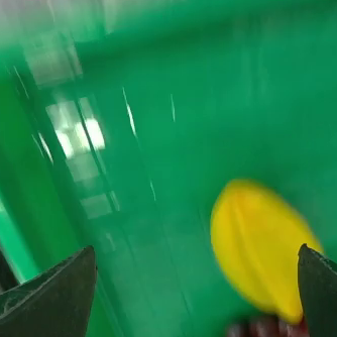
Q1. Work out how far the gripper fingertips are from the green tray near 183,112. Answer in centimeters. Number only.
A1. 11

